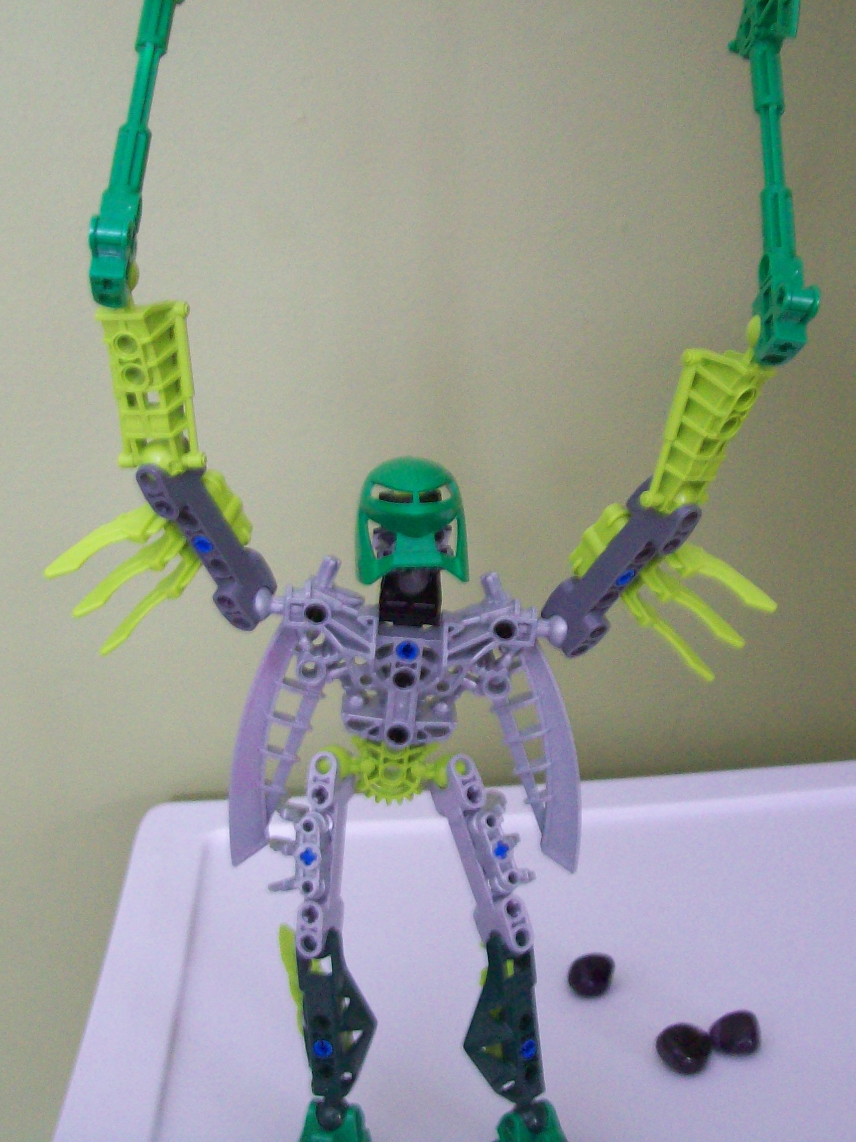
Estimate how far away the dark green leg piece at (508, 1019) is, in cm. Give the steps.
Edges: (496, 934), (509, 1100)
Actual size: about 4.6 cm
Size in the image = sqrt((509 - 496)^2 + (1100 - 934)^2) = 167 px
Focal length: about 1580 px
Depth = focal length * actual size / size in the image = 1580 * 4.6 / 167 = 43.5 cm
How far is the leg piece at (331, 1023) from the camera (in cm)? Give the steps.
Edges: (335, 929), (340, 1141)
Actual size: about 5.8 cm
Size in the image = sqrt((340 - 335)^2 + (1141 - 929)^2) = 212 px
Depth = focal length * actual size / size in the image = 1580 * 5.8 / 212 = 43.2 cm
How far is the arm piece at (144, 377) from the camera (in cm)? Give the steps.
Edges: (154, 303), (173, 475)
Actual size: about 4.3 cm
Size in the image = sqrt((173 - 154)^2 + (475 - 303)^2) = 173 px
Depth = focal length * actual size / size in the image = 1580 * 4.3 / 173 = 39.3 cm
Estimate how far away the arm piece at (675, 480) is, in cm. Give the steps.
Edges: (756, 316), (706, 679)
Actual size: about 9.1 cm
Size in the image = sqrt((756 - 706)^2 + (679 - 316)^2) = 366 px
Depth = focal length * actual size / size in the image = 1580 * 9.1 / 366 = 39.3 cm
